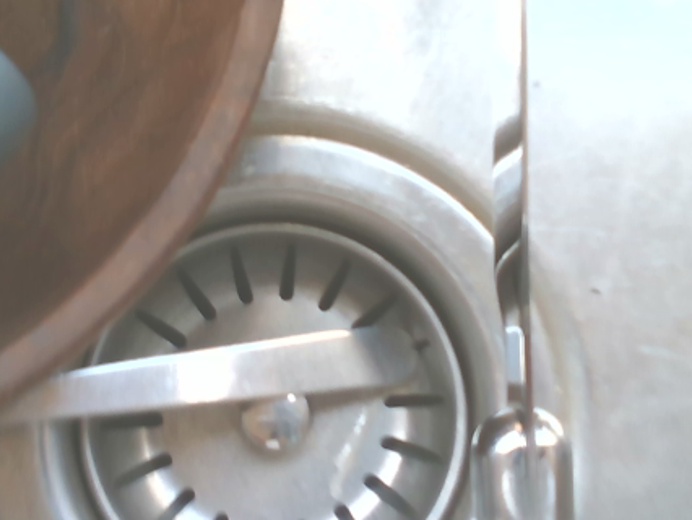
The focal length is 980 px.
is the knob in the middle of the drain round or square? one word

Round

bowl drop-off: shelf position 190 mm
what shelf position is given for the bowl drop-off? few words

190 mm

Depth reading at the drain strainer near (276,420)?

19cm

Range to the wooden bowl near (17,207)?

18cm

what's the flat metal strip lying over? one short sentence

The flat metal strip is lying over the sink drain strainer.

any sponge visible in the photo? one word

No

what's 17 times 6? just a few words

102

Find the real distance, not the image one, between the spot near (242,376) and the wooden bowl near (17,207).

5cm

